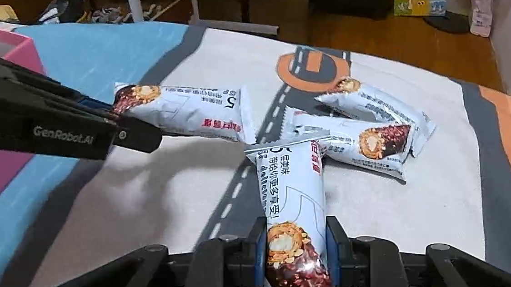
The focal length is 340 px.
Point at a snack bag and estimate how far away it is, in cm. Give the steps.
Position in the image: (178, 110)
Edges: (183, 135), (185, 87)
Size in pixels = sqrt((185 - 183)^2 + (135 - 87)^2) = 48 px
Real size ≈ 3.1 cm
Depth = focal length * real size / size in pixels = 340 * 3.1 / 48 = 22.0 cm
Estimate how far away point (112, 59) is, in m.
0.385
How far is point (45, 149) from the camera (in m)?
0.106
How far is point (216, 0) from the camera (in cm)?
143.4
